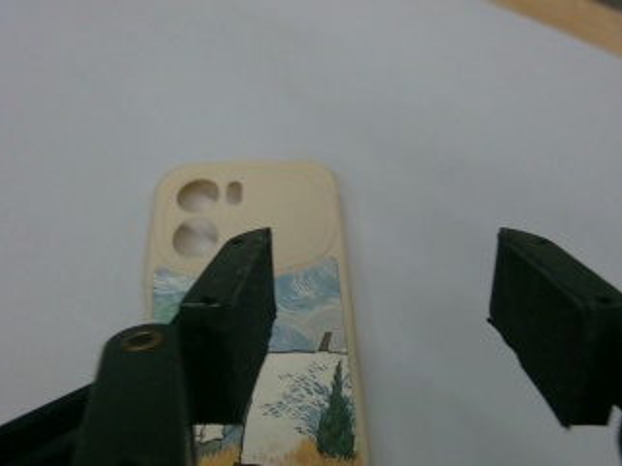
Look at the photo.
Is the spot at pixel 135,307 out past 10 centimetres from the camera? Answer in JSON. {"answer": true}
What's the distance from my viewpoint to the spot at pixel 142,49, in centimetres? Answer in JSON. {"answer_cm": 25.1}
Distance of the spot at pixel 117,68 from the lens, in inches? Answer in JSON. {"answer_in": 9.6}
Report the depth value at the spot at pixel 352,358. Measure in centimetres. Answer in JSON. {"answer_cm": 15.8}
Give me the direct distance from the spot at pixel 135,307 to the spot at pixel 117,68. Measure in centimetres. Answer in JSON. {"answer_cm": 14.2}
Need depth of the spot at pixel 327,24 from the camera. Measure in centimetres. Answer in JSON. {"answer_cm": 27.1}
